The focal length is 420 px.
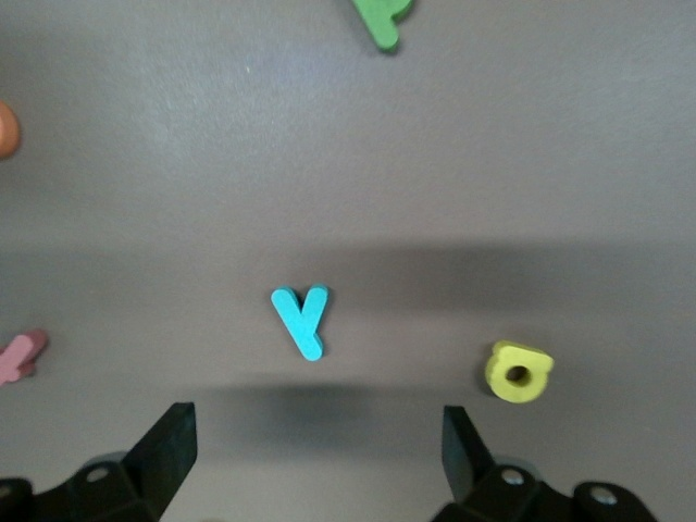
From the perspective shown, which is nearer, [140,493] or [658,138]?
[140,493]

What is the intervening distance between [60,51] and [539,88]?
19.5cm

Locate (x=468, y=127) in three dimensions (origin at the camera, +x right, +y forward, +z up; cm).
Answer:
(4.8, 17.1, 5.5)

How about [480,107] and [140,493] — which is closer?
[140,493]

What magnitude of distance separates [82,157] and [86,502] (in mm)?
140

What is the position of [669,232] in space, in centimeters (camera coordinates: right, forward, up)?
(13.5, 17.6, 1.3)

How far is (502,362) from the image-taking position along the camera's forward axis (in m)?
0.182

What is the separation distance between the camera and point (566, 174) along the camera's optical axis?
17.3cm

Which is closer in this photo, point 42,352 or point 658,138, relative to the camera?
point 658,138

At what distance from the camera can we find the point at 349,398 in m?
0.195

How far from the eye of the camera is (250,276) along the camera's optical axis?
18.5 cm

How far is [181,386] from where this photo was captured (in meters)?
0.196

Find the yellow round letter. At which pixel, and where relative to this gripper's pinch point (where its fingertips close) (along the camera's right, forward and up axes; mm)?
[518,371], offset (87, 26, 10)

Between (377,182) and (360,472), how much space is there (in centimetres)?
13.7

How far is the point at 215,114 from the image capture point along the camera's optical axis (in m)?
0.173

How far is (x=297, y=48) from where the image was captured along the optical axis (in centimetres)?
16.8

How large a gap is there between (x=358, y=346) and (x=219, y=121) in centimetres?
11.4

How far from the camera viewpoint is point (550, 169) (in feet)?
0.568
